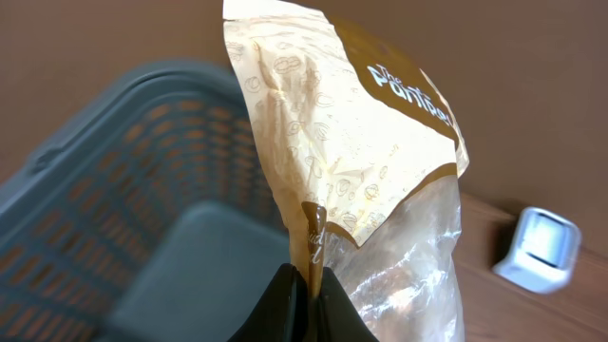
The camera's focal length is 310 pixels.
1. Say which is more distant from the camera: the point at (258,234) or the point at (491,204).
point at (491,204)
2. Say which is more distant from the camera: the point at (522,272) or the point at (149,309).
point at (522,272)
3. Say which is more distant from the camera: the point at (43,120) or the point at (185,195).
point at (43,120)
